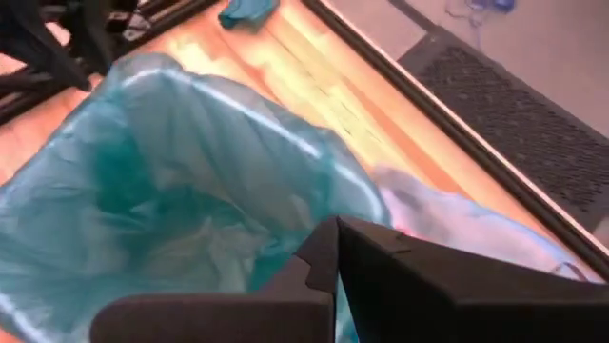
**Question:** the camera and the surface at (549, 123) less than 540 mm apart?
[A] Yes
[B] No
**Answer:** B

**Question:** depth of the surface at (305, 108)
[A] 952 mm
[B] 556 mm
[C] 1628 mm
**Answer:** B

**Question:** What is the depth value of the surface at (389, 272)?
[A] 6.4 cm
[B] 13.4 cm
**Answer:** A

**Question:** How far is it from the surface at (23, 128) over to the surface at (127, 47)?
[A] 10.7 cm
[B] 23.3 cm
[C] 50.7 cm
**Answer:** B

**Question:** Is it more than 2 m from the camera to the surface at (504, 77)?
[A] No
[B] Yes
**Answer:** A

